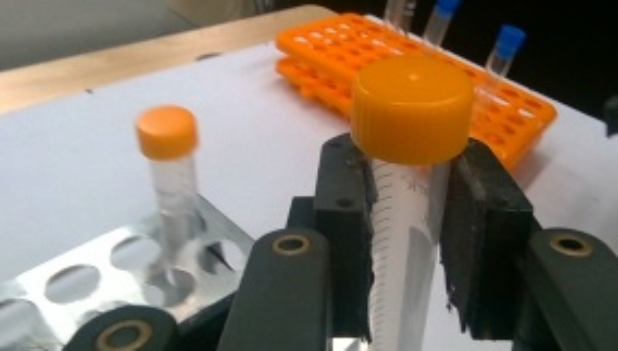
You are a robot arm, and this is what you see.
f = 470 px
- Point x=603, y=301 to the orange-capped tube at x=408, y=232, how far (cm)?
= 3.9
- Relative to the camera, is the orange-capped tube at x=408, y=232 farther off than point x=162, y=99? Answer yes or no.
= No
- please estimate depth for point x=347, y=70
Give it in cm.
= 40.2
- the camera and point x=603, y=301 more than 13 cm apart? Answer yes or no.
= No
